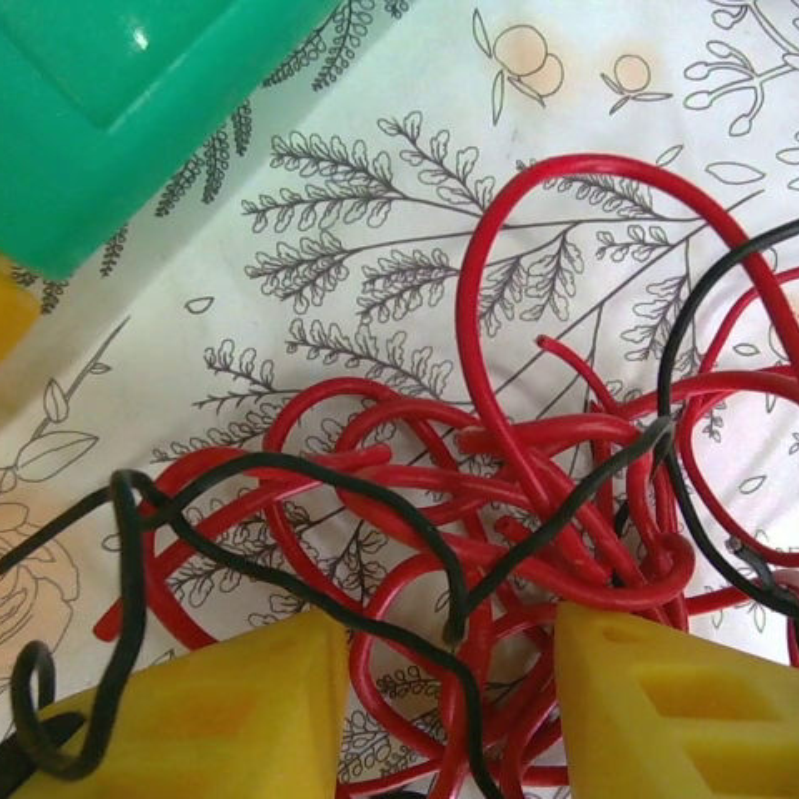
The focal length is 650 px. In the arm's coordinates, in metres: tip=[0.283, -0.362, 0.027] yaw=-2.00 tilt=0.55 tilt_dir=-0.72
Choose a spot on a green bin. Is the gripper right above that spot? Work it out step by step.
Green bin: pixel (65, 100)
Spot straight below the gripper: (447, 637)
Gap right in the image ≈ -0.042 m
Gap up in the image ≈ 0.060 m
Image right, in the arm's axes = (cos(yaw), sin(yaw)) = (cos(-2.00), sin(-2.00)) = (-0.416, -0.909)
Image up, in the arm's axes = (-sin(yaw), cos(yaw)) = (0.909, -0.416)
Move = gap right * image right + gap up * image up = -0.042 * (-0.416, -0.909) + 0.060 * (0.909, -0.416) = (0.072, 0.013) m
Target = tip + move = (0.283, -0.362) + (0.072, 0.013) = (0.355, -0.349) m
Length of the move = sqrt(0.072^2 + 0.013^2) = 0.073 m
Lined up (within 0.02 m)? 0.073 >= 0.02, so no
